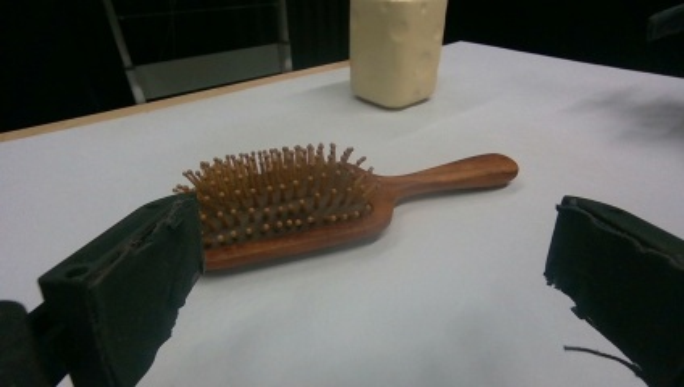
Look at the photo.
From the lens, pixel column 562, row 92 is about 44.1 centimeters away.
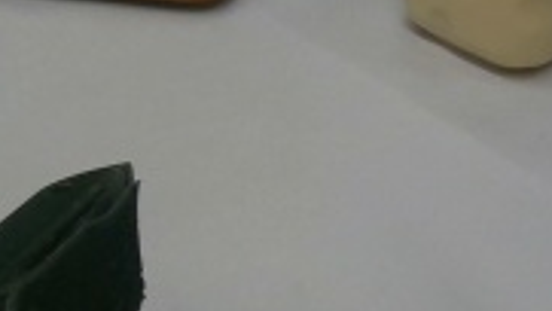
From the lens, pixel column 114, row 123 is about 26.7 centimeters away.
